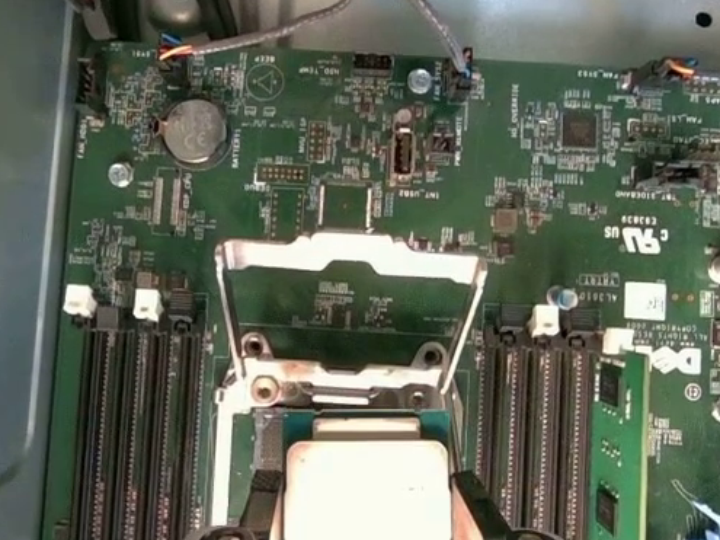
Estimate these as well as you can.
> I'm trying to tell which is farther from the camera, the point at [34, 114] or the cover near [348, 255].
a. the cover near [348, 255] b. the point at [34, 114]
b
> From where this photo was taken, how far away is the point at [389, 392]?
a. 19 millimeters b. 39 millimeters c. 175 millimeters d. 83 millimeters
c
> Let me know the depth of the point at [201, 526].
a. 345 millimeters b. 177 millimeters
b
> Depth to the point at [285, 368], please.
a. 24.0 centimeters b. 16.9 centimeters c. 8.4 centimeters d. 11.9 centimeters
b
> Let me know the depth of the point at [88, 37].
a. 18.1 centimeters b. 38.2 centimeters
a
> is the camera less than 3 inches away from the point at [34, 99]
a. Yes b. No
b
